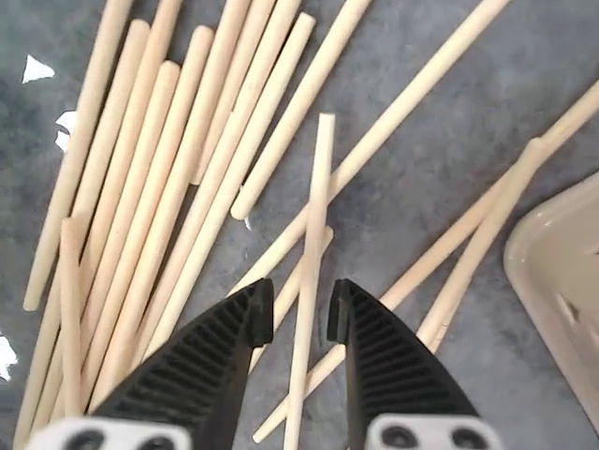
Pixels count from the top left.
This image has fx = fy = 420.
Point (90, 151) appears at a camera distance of 0.133 metres.
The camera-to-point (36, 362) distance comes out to 0.159 metres.
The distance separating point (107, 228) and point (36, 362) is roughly 0.064 metres.
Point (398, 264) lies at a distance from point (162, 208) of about 0.082 metres.
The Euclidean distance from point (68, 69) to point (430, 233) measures 0.124 metres.
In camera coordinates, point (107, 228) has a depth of 0.141 metres.
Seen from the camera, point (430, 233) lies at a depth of 0.143 metres.
